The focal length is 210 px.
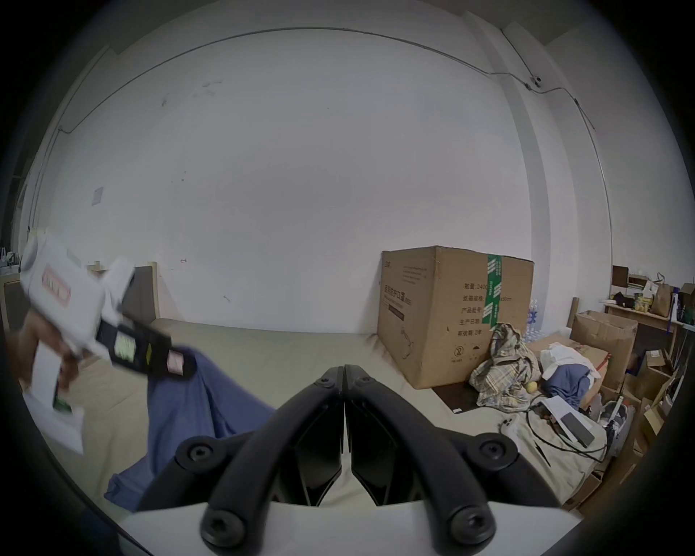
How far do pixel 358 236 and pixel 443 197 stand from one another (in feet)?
2.099

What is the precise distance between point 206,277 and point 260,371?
75.5 cm

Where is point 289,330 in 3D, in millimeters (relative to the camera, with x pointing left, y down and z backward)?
(350, 309, -1175)

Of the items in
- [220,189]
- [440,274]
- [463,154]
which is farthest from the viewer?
[463,154]

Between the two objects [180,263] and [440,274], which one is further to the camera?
[180,263]

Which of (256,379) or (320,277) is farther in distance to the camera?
(320,277)

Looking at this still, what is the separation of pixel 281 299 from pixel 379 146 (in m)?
1.108

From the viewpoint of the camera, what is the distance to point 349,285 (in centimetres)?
118.0

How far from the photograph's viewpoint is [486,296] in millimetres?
620

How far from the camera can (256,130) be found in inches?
39.96

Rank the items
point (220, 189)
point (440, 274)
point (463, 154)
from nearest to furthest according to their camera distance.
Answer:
point (440, 274)
point (220, 189)
point (463, 154)

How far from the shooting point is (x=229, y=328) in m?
1.056

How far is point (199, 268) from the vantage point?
1.063 meters

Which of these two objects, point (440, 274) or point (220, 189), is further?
point (220, 189)

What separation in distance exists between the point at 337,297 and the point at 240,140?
3.917 feet

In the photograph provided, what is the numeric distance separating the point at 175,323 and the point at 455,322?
1491 millimetres

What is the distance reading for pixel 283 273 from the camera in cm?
112.9

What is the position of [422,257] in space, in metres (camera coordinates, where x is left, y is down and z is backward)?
(-0.261, -0.072, -0.683)

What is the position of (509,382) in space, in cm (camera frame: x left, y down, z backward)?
(-50.6, 32.3, -45.6)

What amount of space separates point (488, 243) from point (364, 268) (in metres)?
0.956

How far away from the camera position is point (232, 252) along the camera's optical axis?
1081mm

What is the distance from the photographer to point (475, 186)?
120.4cm

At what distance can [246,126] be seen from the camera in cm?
100.2
